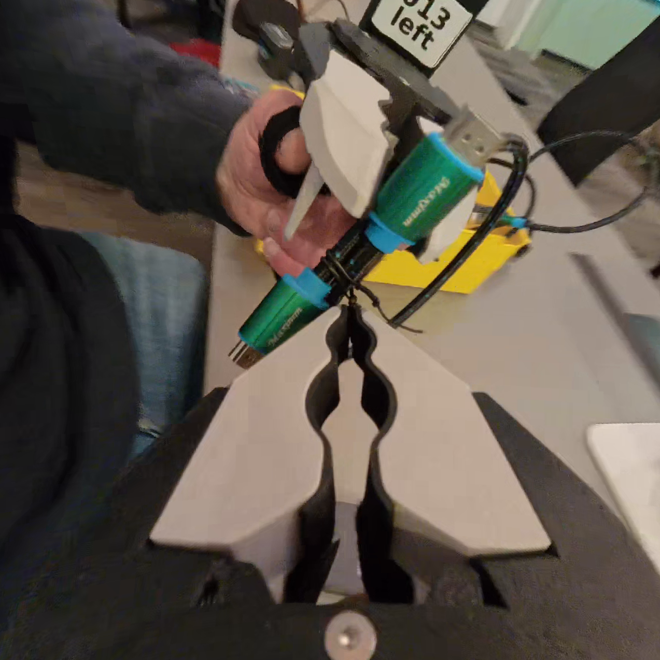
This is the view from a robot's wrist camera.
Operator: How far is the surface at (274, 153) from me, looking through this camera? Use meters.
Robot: 0.175 meters.
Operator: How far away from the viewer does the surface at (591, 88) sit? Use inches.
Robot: 50.4 inches.
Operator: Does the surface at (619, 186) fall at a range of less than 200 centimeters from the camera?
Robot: No.
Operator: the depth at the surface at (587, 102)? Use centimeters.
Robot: 126.0 centimeters.
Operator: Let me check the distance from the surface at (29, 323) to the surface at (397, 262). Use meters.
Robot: 0.339 meters.
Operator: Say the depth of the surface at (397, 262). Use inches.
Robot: 18.5 inches.
